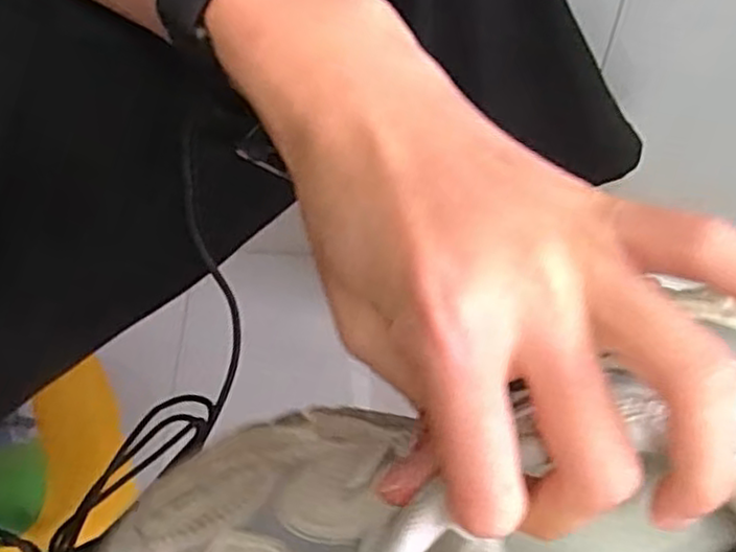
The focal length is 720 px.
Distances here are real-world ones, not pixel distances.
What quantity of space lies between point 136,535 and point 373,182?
16.9 cm

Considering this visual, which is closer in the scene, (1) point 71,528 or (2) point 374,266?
(2) point 374,266

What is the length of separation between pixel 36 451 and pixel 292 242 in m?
0.370

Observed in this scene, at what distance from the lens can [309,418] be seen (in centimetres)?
29.5

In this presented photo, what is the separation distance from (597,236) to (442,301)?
5.0cm

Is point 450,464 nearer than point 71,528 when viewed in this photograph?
Yes

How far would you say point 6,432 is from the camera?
542 millimetres

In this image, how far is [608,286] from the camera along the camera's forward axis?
16.6 centimetres

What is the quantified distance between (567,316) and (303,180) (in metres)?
0.091

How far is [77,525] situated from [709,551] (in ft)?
1.441

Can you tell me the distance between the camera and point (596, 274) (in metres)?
0.169

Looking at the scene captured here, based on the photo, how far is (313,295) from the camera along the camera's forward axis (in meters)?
0.842

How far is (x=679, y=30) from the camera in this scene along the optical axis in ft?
1.667

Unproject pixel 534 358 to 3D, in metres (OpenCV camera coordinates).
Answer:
(0.039, 0.019, 0.162)

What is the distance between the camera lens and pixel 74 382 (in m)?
0.656

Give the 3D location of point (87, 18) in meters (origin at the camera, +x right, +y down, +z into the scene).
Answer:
(-0.124, -0.114, 0.337)

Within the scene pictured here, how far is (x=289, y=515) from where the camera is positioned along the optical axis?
9.00 inches

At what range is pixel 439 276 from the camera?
0.530 ft

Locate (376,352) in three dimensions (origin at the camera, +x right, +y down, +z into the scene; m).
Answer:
(0.003, 0.021, 0.193)

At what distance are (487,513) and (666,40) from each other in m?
0.467
